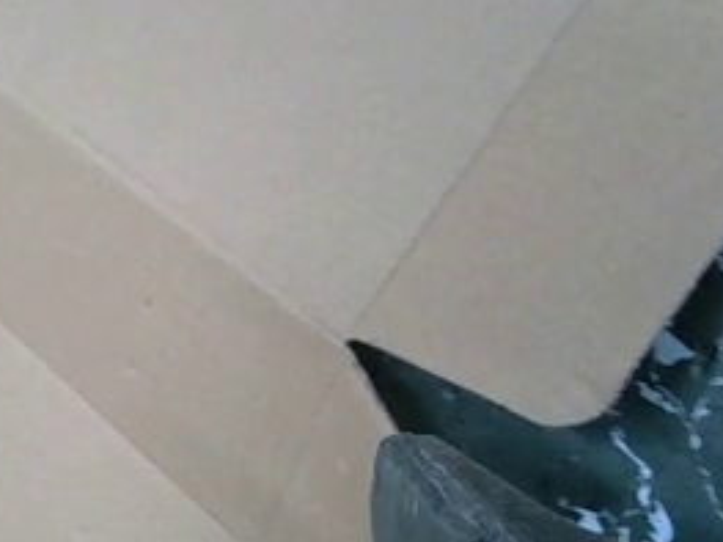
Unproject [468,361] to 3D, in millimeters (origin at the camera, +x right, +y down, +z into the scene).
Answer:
(21, 19, 227)

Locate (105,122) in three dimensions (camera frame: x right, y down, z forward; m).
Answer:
(-0.065, -0.037, 0.269)

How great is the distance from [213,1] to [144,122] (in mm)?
33

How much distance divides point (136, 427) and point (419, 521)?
14.7 centimetres

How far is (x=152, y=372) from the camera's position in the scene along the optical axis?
25.8cm

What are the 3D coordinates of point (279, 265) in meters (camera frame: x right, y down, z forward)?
(-0.019, -0.001, 0.246)

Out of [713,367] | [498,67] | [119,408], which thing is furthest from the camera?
[119,408]

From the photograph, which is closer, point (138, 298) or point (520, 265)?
point (520, 265)

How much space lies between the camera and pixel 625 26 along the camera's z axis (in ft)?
0.728

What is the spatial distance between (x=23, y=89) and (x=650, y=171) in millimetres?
160

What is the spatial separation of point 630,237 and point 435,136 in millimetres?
45

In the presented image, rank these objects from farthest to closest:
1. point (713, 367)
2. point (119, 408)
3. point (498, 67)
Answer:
point (119, 408), point (498, 67), point (713, 367)

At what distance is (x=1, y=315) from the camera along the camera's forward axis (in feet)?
0.916

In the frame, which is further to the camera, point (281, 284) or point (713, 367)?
point (281, 284)

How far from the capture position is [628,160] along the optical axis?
0.219 meters

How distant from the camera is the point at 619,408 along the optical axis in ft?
0.708

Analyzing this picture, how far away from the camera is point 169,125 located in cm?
26.1

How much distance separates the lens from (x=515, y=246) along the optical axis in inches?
8.88

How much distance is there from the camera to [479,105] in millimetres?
232

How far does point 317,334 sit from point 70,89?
9.5 cm

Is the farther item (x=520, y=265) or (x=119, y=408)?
(x=119, y=408)

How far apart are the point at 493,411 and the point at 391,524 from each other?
0.091m

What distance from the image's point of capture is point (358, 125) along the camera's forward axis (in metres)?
0.242
